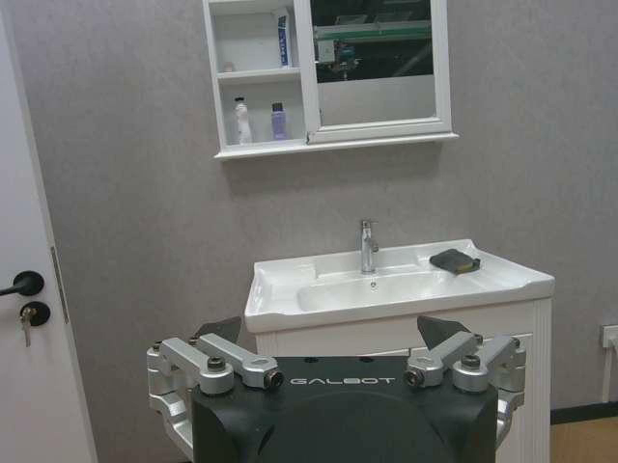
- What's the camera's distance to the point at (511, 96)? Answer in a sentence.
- In camera coordinates, the point at (511, 96) has a depth of 1.28 m.
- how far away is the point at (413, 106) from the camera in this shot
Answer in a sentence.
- Relative to the camera, the point at (413, 106) sits at a depth of 1.20 m.
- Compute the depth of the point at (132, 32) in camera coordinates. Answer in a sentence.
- As far as I can tell, the point at (132, 32) is 1.16 m from the camera.
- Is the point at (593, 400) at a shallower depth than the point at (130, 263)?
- no
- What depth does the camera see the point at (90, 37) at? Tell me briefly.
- The point at (90, 37) sits 1.15 m from the camera.
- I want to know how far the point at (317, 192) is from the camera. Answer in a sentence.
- Relative to the camera, the point at (317, 192) sits at a depth of 1.28 m.
